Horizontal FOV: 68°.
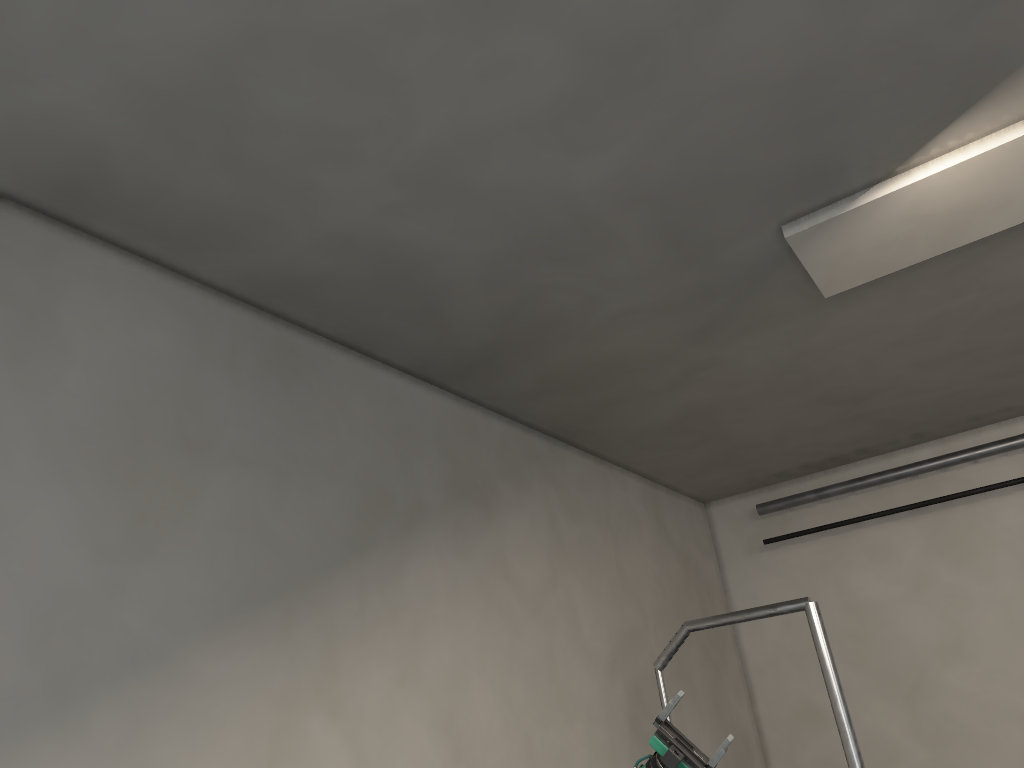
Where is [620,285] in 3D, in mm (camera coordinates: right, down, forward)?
(328, -298, 2294)

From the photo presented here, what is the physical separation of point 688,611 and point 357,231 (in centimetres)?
294.8

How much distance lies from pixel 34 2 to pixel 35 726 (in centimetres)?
125.4

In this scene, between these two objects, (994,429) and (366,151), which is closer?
(366,151)

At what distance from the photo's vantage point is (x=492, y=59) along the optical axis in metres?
1.48

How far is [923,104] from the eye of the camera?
174.0 cm

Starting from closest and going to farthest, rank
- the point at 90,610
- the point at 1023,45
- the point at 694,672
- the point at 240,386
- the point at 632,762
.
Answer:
the point at 90,610, the point at 1023,45, the point at 240,386, the point at 632,762, the point at 694,672

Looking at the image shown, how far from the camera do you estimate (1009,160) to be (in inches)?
74.94

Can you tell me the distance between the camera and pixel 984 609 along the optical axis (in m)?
3.81

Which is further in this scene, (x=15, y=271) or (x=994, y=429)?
(x=994, y=429)

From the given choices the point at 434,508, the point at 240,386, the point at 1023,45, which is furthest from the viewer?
the point at 434,508

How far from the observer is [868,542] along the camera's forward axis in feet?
13.77

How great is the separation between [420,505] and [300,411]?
0.54 meters

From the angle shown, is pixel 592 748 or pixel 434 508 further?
pixel 592 748

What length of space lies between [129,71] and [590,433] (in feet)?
7.90

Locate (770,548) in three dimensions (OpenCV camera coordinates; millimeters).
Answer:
(1530, 974, 4488)

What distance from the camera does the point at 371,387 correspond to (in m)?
2.47

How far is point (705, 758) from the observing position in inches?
60.93

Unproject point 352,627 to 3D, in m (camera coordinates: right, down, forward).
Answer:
(-0.432, 0.660, 2.055)

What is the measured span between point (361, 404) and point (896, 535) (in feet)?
10.46

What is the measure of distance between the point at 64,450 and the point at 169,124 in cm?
70.3

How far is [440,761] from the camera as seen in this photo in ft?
7.08

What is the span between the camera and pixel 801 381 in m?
3.16
